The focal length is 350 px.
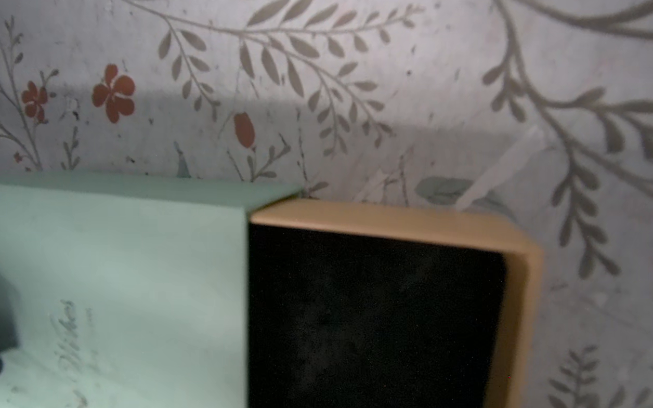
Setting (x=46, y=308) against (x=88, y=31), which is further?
(x=88, y=31)

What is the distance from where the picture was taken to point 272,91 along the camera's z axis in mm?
101

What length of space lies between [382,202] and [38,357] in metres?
0.103

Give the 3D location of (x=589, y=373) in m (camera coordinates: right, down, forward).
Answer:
(0.066, 0.040, 0.084)

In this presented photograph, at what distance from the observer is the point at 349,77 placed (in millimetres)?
94

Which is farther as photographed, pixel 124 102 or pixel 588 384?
pixel 124 102

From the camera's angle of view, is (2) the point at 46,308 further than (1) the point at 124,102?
No

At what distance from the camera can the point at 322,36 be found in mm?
95

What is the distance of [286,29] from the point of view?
0.098 meters

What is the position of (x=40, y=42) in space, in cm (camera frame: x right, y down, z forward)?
(-9.7, -5.0, 12.3)

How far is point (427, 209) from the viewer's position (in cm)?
9.2

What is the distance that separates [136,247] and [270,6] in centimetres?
6.7

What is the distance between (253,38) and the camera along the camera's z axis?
0.101m

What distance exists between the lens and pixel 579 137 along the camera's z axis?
0.081m

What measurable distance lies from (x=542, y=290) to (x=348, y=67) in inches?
2.84

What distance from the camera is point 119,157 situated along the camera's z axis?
119 millimetres

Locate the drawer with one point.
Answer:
(381,320)

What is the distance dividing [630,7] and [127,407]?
0.144 metres
